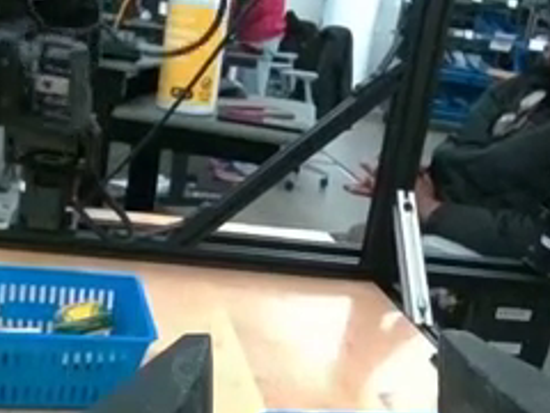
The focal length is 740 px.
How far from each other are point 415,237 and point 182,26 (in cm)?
71.0

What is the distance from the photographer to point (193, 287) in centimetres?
70.8

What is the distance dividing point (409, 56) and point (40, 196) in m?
0.398

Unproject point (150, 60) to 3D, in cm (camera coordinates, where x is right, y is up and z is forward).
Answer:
(-23.5, 27.2, 139.3)

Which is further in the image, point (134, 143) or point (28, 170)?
point (134, 143)

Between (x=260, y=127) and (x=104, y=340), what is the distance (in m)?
0.947

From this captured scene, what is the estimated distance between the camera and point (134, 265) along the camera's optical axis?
2.443ft

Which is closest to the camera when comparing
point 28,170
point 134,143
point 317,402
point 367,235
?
point 317,402

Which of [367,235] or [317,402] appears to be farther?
[367,235]

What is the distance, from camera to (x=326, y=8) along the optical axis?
4.127 m

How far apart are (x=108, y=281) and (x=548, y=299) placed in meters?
0.554

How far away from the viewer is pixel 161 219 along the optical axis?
88.2 cm

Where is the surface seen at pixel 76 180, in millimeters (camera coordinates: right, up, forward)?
(-201, 26, 746)

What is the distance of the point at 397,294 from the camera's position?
0.798 metres

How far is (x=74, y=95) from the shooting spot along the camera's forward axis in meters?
0.477

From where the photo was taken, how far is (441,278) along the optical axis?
0.830 m

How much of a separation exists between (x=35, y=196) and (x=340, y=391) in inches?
14.65

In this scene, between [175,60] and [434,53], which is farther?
[175,60]

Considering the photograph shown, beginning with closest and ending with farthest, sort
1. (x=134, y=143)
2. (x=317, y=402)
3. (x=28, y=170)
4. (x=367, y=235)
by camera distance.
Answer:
(x=317, y=402) → (x=28, y=170) → (x=367, y=235) → (x=134, y=143)

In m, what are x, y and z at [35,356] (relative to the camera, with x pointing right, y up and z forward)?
(-0.145, -0.091, 0.442)

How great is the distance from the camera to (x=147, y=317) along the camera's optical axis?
0.485m

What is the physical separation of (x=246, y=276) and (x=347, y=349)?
6.57 inches

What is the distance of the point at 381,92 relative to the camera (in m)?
0.767
